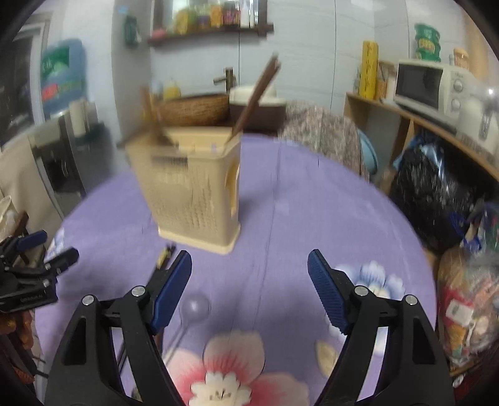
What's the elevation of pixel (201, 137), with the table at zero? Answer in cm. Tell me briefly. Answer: Relative to the table, the height of pixel (201, 137) is 14.3 centimetres.
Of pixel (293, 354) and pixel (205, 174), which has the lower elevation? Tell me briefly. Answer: The one that's lower is pixel (293, 354).
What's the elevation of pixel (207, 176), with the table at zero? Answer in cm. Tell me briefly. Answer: Pixel (207, 176) is 12.7 centimetres above the table.
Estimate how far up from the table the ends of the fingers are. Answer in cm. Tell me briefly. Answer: To bring its tips level with the table, the hand must descend 11.7 centimetres.
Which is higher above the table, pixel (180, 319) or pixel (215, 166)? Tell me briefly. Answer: The one that's higher is pixel (215, 166).
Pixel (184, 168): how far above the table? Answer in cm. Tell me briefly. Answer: Relative to the table, the height of pixel (184, 168) is 13.3 centimetres.
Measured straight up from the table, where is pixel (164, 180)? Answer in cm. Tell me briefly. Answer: Relative to the table, the height of pixel (164, 180) is 11.4 centimetres.
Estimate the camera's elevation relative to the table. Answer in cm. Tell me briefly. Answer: The lens's height over the table is 22.6 centimetres.
